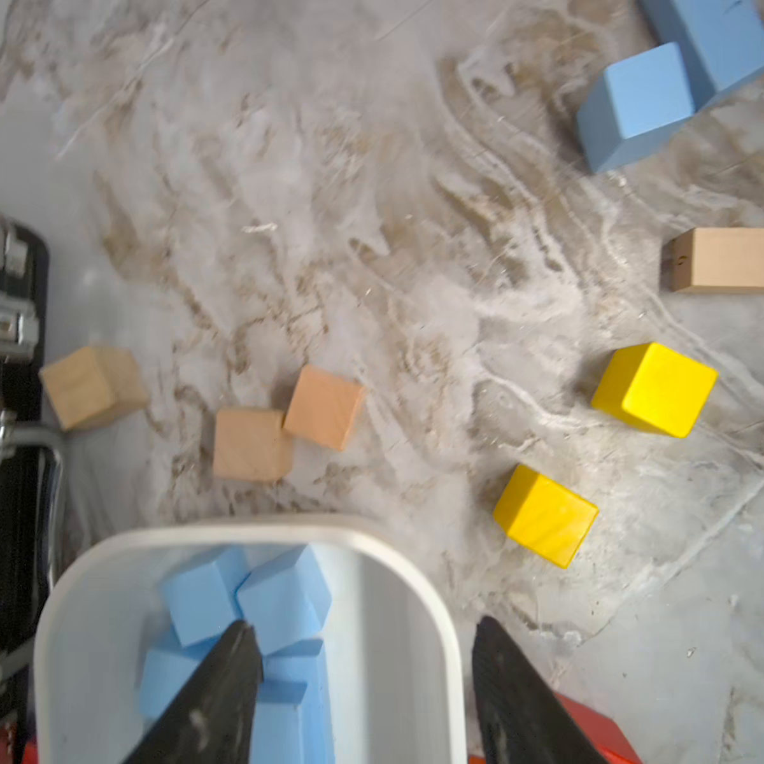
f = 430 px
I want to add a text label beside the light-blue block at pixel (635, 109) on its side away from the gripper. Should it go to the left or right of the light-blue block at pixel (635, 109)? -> right
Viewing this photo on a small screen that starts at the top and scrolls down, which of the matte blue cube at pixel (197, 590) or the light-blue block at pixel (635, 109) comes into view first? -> the light-blue block
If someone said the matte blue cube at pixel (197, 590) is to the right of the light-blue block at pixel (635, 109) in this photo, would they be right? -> no
